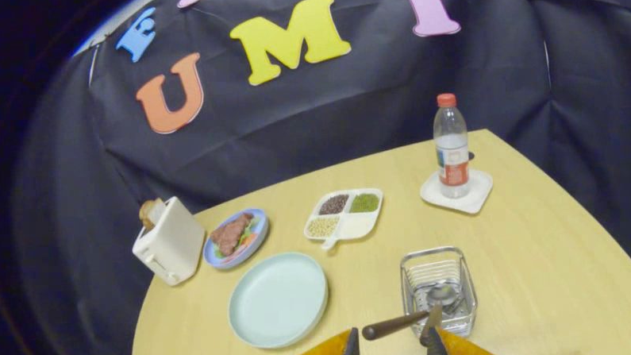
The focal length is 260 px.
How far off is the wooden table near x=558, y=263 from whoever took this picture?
Approximately 208 millimeters
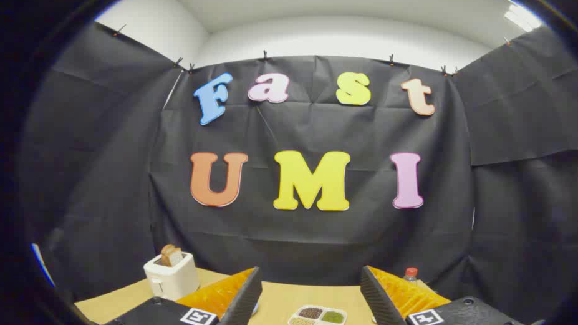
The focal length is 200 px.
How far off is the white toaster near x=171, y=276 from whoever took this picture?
Approximately 393 millimeters
